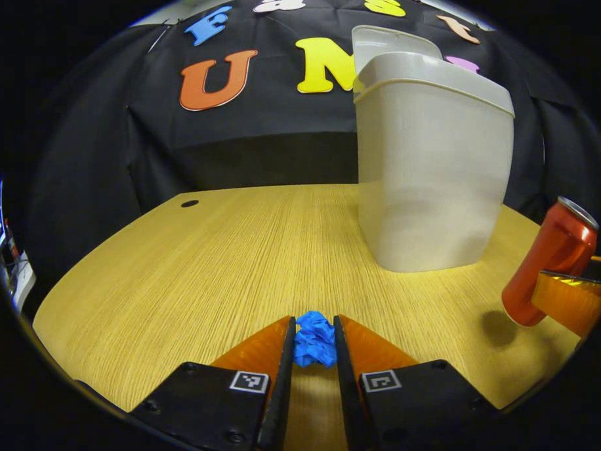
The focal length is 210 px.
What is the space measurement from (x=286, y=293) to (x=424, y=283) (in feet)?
0.54

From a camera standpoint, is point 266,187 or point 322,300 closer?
point 322,300

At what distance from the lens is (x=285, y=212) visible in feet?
1.46

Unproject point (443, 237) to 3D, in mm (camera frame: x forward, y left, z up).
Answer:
(207, -169, -14)

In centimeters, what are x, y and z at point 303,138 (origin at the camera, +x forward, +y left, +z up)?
(56.9, -0.5, 29.2)

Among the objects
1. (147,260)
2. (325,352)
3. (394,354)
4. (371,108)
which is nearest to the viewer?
(394,354)

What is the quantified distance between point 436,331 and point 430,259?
0.11 metres

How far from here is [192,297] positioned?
8.43 inches

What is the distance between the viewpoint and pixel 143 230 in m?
0.42

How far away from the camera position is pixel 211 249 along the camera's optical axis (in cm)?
31.8

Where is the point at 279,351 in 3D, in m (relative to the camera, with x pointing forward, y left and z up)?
(0.095, 0.013, -0.077)

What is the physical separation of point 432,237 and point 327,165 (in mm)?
462

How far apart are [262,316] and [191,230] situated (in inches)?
11.39

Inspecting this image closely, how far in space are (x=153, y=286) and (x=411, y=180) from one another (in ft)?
1.16

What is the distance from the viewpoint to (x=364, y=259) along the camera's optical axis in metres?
0.27

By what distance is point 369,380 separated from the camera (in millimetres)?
57

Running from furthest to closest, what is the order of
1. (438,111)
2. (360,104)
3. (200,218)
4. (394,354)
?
(200,218) → (360,104) → (438,111) → (394,354)

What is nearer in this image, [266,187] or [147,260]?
[147,260]

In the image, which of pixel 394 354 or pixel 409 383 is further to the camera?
pixel 394 354

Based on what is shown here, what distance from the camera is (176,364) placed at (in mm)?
122

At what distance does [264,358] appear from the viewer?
0.283 ft

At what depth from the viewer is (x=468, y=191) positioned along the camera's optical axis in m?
0.17

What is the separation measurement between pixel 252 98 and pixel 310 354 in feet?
2.32
